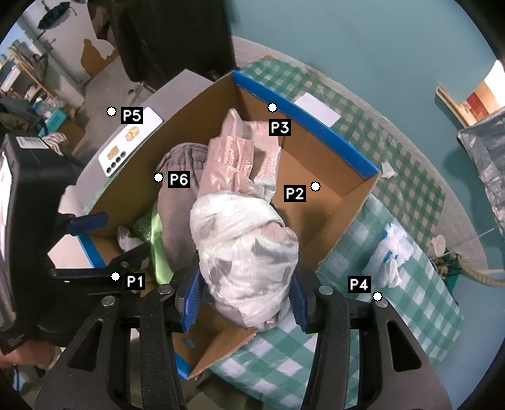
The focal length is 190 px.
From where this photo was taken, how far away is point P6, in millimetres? 245 mm
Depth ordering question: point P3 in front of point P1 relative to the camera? No
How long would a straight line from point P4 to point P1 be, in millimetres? 349 mm
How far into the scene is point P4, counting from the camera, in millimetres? 237 mm
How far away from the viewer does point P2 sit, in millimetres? 286 mm
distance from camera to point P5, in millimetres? 1317 mm
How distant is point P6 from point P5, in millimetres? 1723 mm
